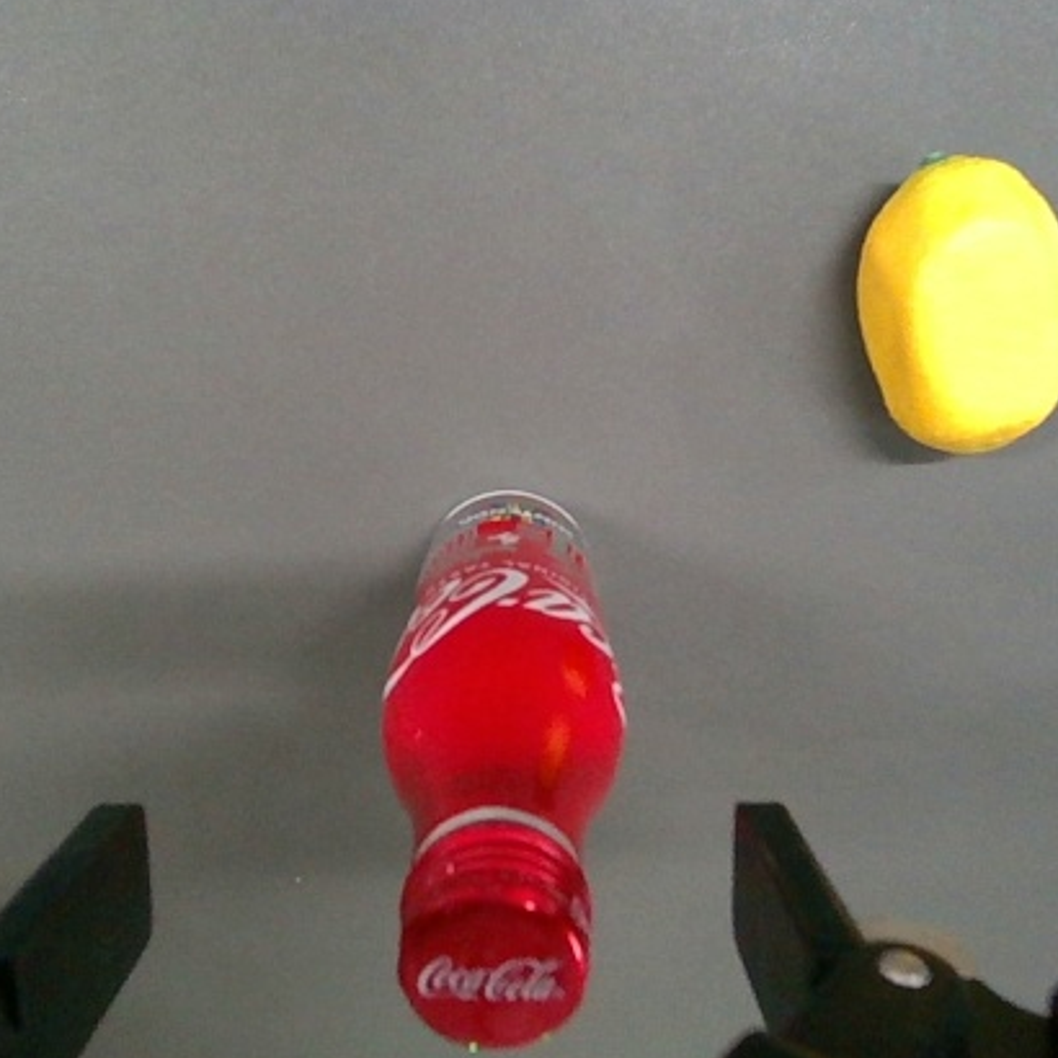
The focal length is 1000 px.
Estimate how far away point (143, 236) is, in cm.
29.7
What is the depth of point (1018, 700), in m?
0.328
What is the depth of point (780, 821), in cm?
12.8
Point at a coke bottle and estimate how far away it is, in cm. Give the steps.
Pixel: (499, 698)
Edges: (390, 768), (615, 768)
Apparent span = 615 - 390 = 225 px
True span ~ 4.2 cm
Distance from the camera = focal length * true span / apparent span = 1000 * 4.2 / 225 = 18.7 cm
